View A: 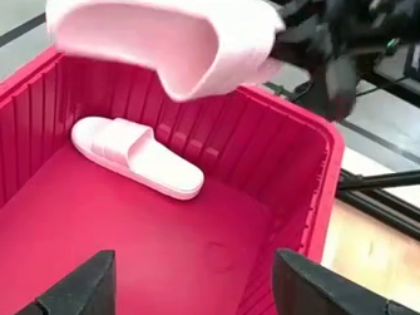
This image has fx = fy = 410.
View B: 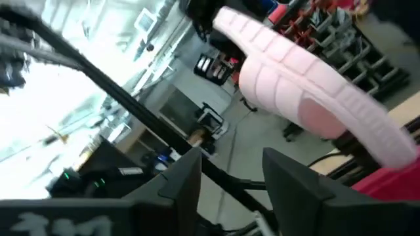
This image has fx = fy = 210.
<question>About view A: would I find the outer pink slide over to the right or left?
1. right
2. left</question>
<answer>2</answer>
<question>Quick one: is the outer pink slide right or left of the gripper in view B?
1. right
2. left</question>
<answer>1</answer>
